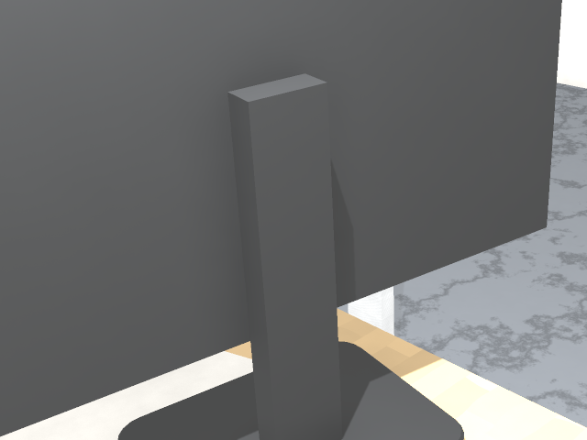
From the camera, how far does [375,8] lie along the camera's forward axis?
1.943 ft

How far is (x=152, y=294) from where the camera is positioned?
576mm

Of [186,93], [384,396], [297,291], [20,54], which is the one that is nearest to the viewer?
[20,54]

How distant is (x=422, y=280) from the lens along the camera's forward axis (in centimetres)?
262.4

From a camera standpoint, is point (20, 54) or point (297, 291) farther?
point (297, 291)

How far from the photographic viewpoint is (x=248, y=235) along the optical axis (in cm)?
58.5

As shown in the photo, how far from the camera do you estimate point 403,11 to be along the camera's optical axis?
60.5cm

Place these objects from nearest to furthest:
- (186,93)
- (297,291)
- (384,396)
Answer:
(186,93) < (297,291) < (384,396)

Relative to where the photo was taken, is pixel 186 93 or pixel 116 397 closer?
pixel 186 93

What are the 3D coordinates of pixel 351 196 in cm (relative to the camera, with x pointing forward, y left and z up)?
(63.6, -4.0, 1.6)

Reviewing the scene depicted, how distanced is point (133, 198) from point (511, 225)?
0.328 m

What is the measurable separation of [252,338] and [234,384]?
5.18 inches

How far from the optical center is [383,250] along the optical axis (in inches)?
26.37

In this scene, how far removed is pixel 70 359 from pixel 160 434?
0.512 feet

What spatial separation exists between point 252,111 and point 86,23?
0.347ft

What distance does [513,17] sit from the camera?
0.659 metres

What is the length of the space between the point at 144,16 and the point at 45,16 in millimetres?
56

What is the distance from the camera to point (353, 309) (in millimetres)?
2091

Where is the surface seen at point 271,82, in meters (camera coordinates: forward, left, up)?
(0.566, 0.013, 0.084)

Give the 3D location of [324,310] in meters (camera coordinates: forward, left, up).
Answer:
(0.622, -0.021, -0.061)

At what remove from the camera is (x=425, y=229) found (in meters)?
0.685

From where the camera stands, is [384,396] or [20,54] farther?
[384,396]

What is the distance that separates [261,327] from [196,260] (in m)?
0.064
